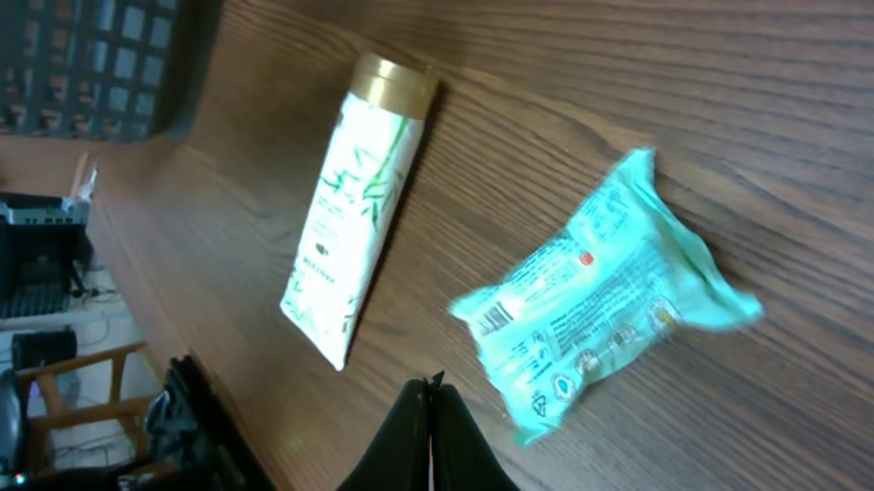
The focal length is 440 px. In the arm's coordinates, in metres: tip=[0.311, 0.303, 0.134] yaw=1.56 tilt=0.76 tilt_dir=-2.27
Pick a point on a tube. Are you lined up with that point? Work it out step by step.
Tube: pixel (384, 111)
Spot straight below the gripper: (593, 331)
Gap right in the picture ≈ -0.109 m
Gap up in the picture ≈ 0.112 m
Picture right, in the arm's axes = (cos(yaw), sin(yaw)) = (cos(1.56), sin(1.56)) = (0.011, 1.000)
Picture up, in the arm's axes = (-sin(yaw), cos(yaw)) = (-1.000, 0.011)
Move = gap right · picture right + gap up · picture up = -0.109 · (0.011, 1.000) + 0.112 · (-1.000, 0.011) = (-0.113, -0.108) m
Target = tip + move = (0.311, 0.303) + (-0.113, -0.108) = (0.198, 0.195) m
Length of the move = √((-0.113)² + (-0.108)²) = 0.156 m
Lined up (within 0.02 m)? 0.156 ≥ 0.02, so no
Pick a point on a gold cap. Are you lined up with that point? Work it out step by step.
Gold cap: pixel (396, 87)
Spot straight below the gripper: (593, 331)
Gap right in the picture ≈ -0.101 m
Gap up in the picture ≈ 0.123 m
Picture right, in the arm's axes = (cos(yaw), sin(yaw)) = (cos(1.56), sin(1.56)) = (0.011, 1.000)
Picture up, in the arm's axes = (-sin(yaw), cos(yaw)) = (-1.000, 0.011)
Move = gap right · picture right + gap up · picture up = -0.101 · (0.011, 1.000) + 0.123 · (-1.000, 0.011) = (-0.124, -0.100) m
Target = tip + move = (0.311, 0.303) + (-0.124, -0.100) = (0.187, 0.203) m
Length of the move = √((-0.124)² + (-0.100)²) = 0.159 m
Lined up (within 0.02 m)? 0.159 ≥ 0.02, so no
